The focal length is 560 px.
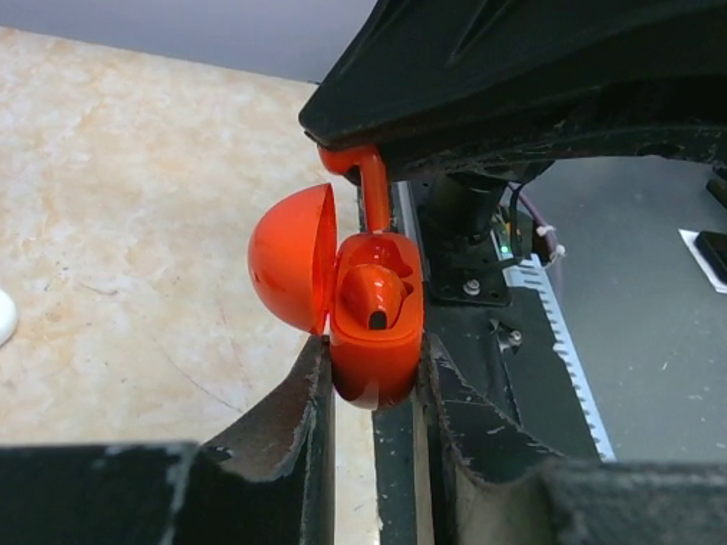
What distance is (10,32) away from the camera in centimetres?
59.7

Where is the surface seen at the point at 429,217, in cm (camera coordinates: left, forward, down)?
(-5.9, 49.7, -4.9)

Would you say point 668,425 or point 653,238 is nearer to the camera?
point 668,425

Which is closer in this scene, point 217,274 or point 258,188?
point 217,274

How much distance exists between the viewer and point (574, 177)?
63.9 centimetres

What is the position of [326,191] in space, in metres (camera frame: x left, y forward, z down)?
(0.009, 0.130, -0.019)

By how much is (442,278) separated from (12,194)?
342mm

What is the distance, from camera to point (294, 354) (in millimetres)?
387

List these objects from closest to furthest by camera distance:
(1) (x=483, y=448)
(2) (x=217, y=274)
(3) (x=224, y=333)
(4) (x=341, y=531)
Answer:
(1) (x=483, y=448) → (4) (x=341, y=531) → (3) (x=224, y=333) → (2) (x=217, y=274)

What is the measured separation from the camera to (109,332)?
0.366m

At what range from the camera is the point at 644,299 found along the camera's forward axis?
50.5cm

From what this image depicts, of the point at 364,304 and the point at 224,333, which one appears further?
the point at 224,333

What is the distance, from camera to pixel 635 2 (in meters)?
0.105

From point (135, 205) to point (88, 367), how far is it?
158 millimetres

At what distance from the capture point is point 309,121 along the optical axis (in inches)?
5.21

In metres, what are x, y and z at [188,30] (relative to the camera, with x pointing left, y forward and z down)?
(0.212, 0.682, -0.293)

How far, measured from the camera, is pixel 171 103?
0.568 meters

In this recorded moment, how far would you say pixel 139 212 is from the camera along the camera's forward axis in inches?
17.69

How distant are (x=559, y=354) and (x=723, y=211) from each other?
1.238 feet

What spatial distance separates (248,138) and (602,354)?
38.1cm

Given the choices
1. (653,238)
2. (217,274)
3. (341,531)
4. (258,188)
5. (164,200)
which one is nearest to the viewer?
(341,531)

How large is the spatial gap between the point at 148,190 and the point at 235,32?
12.31 inches

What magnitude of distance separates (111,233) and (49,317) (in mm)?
87
